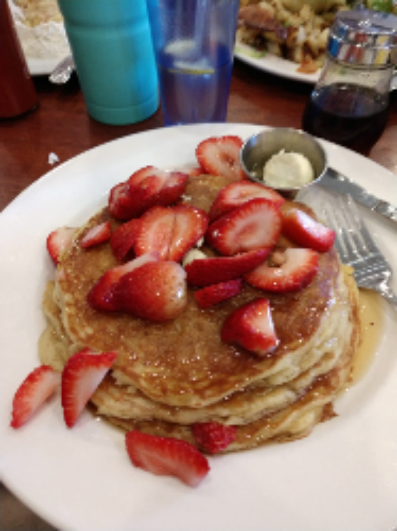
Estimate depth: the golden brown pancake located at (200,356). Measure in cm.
27.9
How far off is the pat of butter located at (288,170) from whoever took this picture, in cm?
36.2
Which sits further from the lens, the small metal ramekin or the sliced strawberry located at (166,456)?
small metal ramekin
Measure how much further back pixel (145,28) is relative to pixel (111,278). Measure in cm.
11.8
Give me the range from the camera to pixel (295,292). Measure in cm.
29.7
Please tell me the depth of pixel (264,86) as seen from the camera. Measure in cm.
51.5
